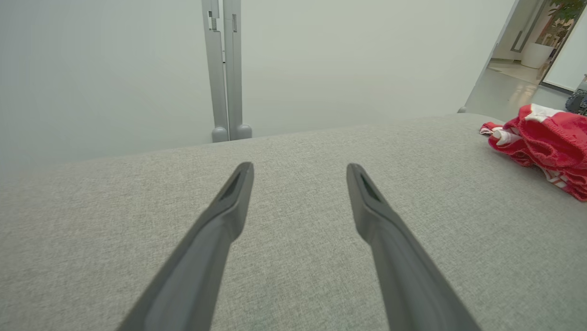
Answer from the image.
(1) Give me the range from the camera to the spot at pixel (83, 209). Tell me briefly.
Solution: About 20.0 cm.
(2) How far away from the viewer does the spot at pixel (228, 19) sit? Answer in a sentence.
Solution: It's about 48.0 cm away.
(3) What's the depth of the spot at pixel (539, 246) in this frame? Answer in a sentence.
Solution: It's roughly 21.4 cm from the lens.
